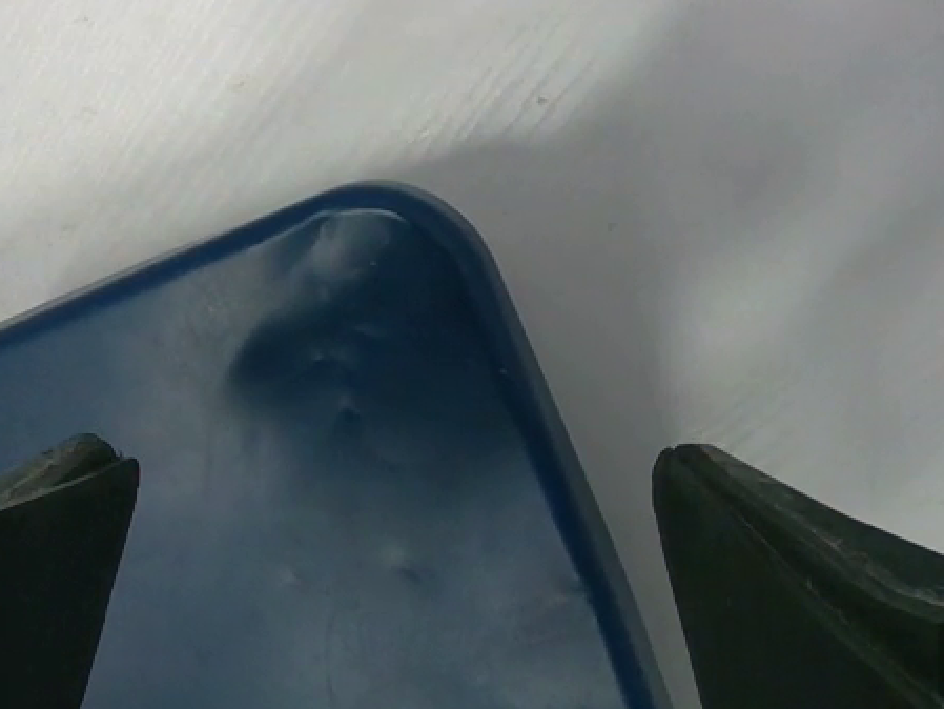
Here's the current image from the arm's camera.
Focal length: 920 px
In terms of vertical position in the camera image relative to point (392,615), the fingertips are further up.
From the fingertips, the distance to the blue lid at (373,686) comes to 2 in.
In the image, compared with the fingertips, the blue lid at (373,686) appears lower.
